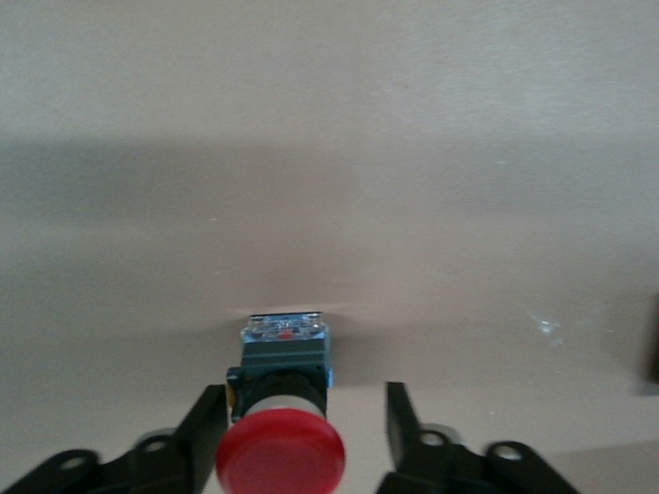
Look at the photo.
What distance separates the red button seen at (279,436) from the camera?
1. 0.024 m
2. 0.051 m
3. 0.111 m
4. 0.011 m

3.

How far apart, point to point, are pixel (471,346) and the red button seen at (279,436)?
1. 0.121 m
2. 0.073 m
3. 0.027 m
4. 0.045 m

1.

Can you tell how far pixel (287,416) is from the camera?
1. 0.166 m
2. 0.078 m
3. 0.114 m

3.

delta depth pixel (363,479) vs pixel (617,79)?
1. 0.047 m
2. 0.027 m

1.

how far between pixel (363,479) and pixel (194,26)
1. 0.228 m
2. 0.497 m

1.

